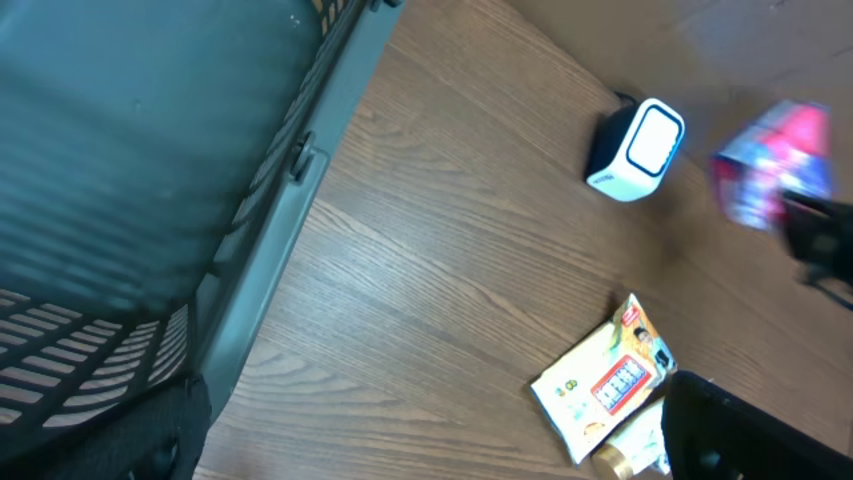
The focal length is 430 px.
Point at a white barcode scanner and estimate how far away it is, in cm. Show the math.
Location: (641, 134)
Endpoints: (609, 195), (657, 99)
Span in pixels = sqrt((657 - 609)**2 + (195 - 99)**2) = 107 px
Actual span ~ 14.2 cm
Distance = focal length * actual span / span in pixels = 430 * 14.2 / 107 = 57.1 cm
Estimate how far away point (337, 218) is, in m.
0.478
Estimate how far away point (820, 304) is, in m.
0.873
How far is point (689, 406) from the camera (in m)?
0.079
